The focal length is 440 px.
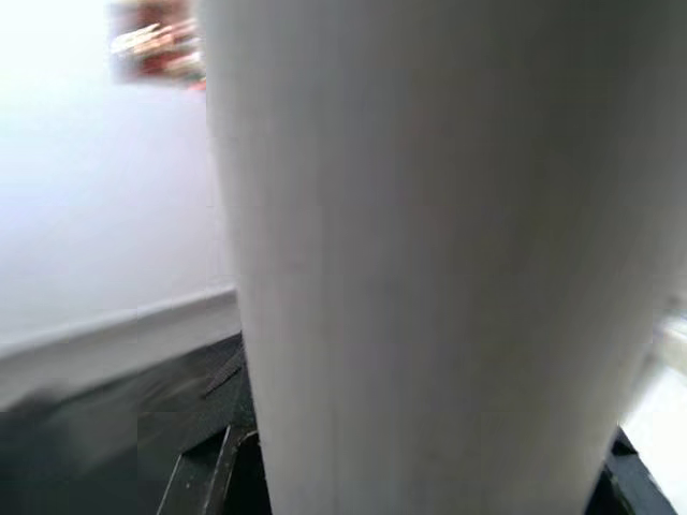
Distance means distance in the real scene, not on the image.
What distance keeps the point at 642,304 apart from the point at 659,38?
3.0 centimetres

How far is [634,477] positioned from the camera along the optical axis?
2.52 inches

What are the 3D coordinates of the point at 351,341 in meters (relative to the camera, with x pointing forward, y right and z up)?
(0.051, 0.001, -0.010)

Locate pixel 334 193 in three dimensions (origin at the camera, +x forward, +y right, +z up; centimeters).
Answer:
(4.5, -0.1, 0.6)

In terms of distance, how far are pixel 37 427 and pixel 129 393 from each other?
5.6 cm

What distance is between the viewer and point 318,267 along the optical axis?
0.049 metres

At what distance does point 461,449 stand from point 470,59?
4.6cm

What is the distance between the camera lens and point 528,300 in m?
0.047

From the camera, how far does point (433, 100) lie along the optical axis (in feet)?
0.129

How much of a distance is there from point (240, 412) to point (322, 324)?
27 mm

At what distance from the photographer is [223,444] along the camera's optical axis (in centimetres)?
6.4

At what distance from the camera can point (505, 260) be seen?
0.146 ft

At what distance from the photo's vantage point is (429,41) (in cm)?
3.7

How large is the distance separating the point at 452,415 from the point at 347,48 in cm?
4.3

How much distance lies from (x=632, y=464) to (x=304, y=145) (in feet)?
0.223

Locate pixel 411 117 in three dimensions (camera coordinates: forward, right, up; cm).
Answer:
(4.0, 0.6, 1.3)

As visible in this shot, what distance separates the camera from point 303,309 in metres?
0.052

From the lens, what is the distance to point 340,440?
0.191ft
